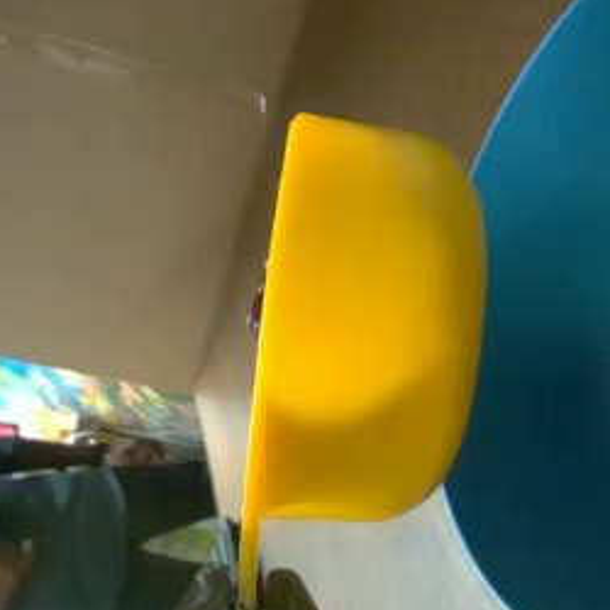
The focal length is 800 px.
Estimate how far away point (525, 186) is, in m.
0.25
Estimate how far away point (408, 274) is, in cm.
10.4
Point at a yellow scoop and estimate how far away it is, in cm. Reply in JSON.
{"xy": [372, 318], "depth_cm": 10.3}
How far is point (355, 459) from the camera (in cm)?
10.3
